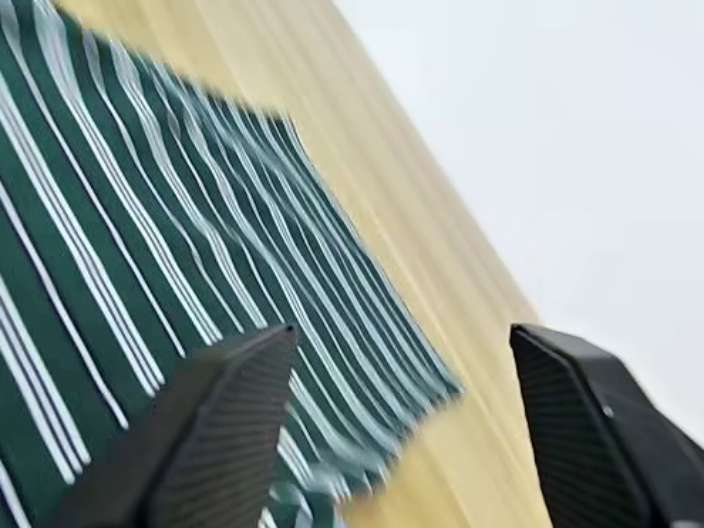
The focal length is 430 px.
Which is farther away in this picture, the point at (150, 211) or the point at (662, 278)?
=> the point at (662, 278)
Range to the point at (396, 271)?
=> 0.413 metres
Work out how far the point at (617, 197) is from the point at (548, 185).
=> 0.093 metres
How much farther than the point at (50, 204) is the point at (548, 185) from the camera?
=> 0.468 metres
how far away is the point at (50, 204) from the point at (598, 74)
=> 0.684 metres
How far away from the viewer does the point at (617, 197) sit?
=> 0.610 metres
